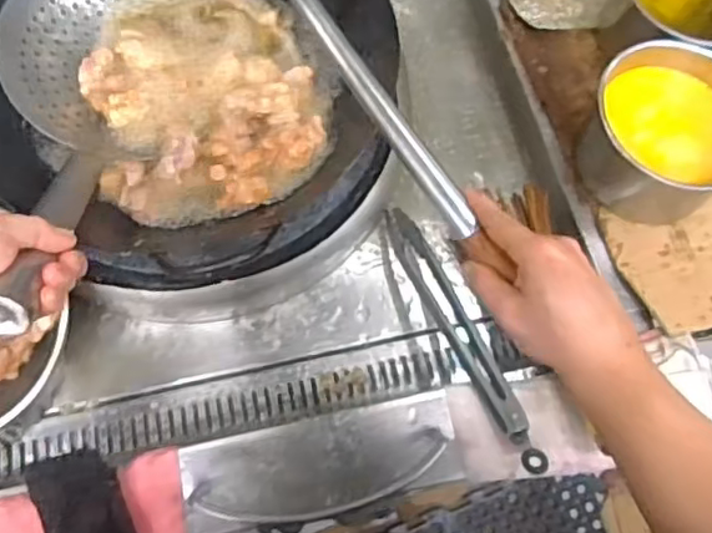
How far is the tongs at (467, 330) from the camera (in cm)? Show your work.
Edges: (388, 209), (541, 473)
True size ≈ 31.5 cm
Size in pixels = √((541 − 388)² + (473 − 209)²) = 305 px
Focal length ≈ 730 px
Distance from the camera = focal length × true size / size in pixels = 730 × 31.5 / 305 = 75.4 cm
